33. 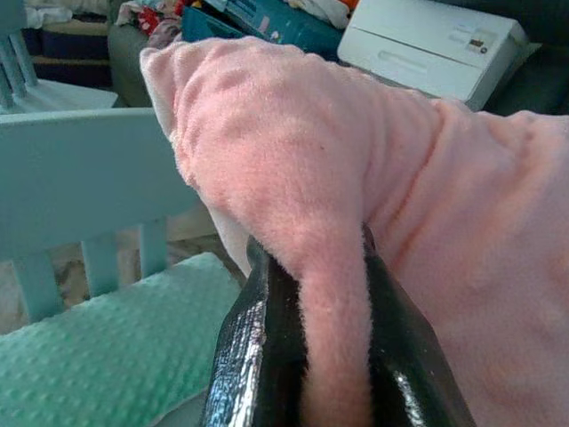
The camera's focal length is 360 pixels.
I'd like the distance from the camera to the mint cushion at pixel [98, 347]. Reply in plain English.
The scene depth at the mint cushion at pixel [98, 347] is 456 millimetres.
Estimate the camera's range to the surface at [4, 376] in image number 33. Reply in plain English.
The z-distance from the camera to the surface at [4, 376] in image number 33 is 409 millimetres.
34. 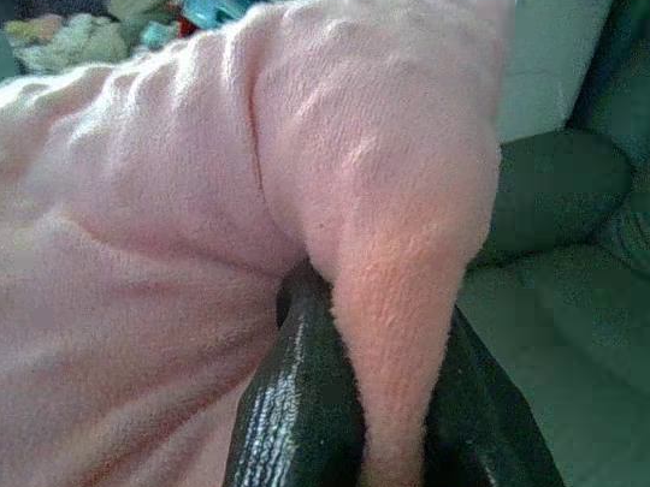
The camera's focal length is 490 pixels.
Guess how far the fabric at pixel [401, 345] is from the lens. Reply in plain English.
The scene depth at the fabric at pixel [401, 345] is 61 millimetres.
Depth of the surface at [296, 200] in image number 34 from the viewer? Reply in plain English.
Measured from the camera, the surface at [296, 200] in image number 34 is 88 millimetres away.
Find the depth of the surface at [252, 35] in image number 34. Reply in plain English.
The surface at [252, 35] in image number 34 appears at a camera distance of 106 millimetres.
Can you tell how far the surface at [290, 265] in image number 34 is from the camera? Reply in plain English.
The surface at [290, 265] in image number 34 sits 105 millimetres from the camera.
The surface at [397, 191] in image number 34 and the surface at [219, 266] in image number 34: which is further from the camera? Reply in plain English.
In terms of distance to the camera, between the surface at [397, 191] in image number 34 and the surface at [219, 266] in image number 34 the larger belongs to the surface at [219, 266] in image number 34.
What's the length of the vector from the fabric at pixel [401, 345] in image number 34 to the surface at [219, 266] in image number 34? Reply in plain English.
From the fabric at pixel [401, 345] in image number 34 to the surface at [219, 266] in image number 34 it is 57 millimetres.
